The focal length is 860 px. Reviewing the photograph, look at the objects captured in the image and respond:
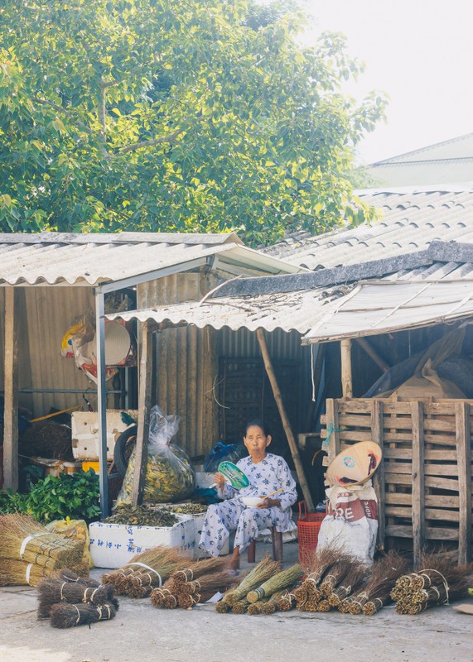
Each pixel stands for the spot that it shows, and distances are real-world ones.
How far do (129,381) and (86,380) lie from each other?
849 millimetres

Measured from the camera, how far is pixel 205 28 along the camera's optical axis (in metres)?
12.5

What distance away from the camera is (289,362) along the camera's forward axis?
395 inches

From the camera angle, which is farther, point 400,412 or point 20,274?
point 20,274

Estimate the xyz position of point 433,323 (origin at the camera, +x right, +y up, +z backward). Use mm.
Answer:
(1321, 53, -5746)

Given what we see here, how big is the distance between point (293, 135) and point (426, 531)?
24.9 ft

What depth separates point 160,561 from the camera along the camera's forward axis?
6.41 metres

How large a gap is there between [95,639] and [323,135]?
8922 mm

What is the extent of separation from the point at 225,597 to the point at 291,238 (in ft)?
25.7

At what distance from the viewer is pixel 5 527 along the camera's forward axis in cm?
692

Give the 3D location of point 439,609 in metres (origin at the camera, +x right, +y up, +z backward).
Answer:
(1.33, -1.83, -5.62)

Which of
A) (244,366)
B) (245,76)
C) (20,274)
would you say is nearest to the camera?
(20,274)

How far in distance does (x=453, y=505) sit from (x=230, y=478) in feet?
6.10

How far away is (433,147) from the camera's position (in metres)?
27.7

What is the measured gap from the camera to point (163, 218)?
42.1ft

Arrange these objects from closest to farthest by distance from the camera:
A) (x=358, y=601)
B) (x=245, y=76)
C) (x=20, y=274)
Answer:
(x=358, y=601) < (x=20, y=274) < (x=245, y=76)

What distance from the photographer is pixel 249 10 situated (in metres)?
21.9

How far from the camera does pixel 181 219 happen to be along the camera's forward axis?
13.0 m

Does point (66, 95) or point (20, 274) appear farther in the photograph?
point (66, 95)

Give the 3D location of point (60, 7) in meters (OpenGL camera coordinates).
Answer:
(-2.57, 4.72, -12.48)

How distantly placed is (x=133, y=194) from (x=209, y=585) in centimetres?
783

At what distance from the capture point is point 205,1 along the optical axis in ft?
42.2
